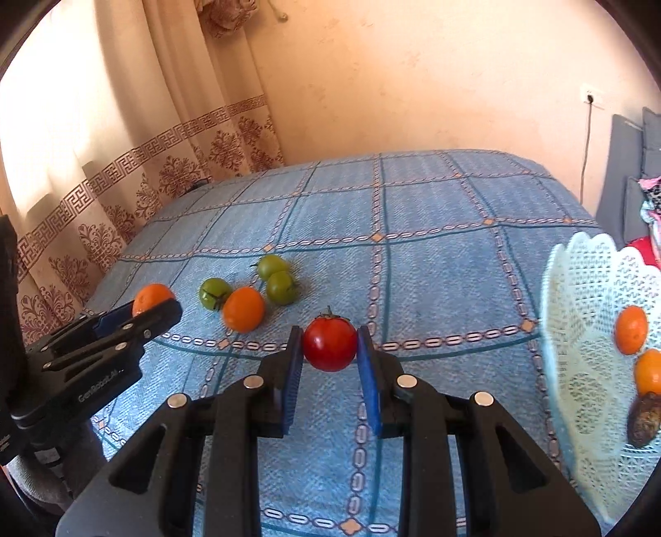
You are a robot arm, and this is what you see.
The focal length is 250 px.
**Question:** Determine whether point x=132, y=331 or point x=189, y=238 is closer to the camera.
**Answer:** point x=132, y=331

**Question:** Which is the closer of the two, point x=129, y=284 or point x=296, y=55?
**Answer:** point x=129, y=284

**Question:** depth of point x=441, y=274
Give it in cm.
**Answer:** 20.7

**Question:** How far does the camera sit from point x=536, y=287, in cm?
**Answer:** 16.4

**Question:** How far does the camera sit from point x=403, y=404, in cm?
**Answer:** 6.8

**Question:** If you stretched a string from point x=536, y=287 straight to point x=441, y=274, how long would it be, in cm?
**Answer:** 9.1

